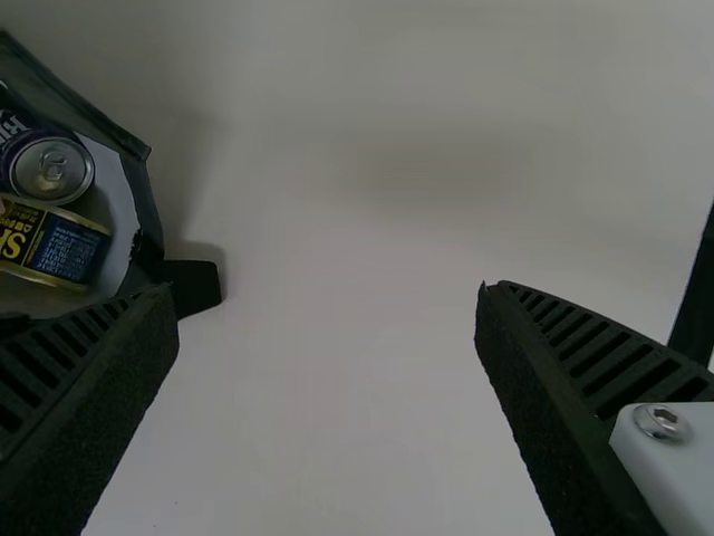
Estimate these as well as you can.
Prompt: Of the surface at (336, 20) and the surface at (494, 232), which has the smaller depth?
Response: The surface at (494, 232).

Prompt: Of the surface at (450, 211) and the surface at (509, 390), which has the smaller depth?
Response: The surface at (509, 390).

Prompt: Is the separation between the surface at (519, 270) and the camera under 600 mm?
Response: Yes.

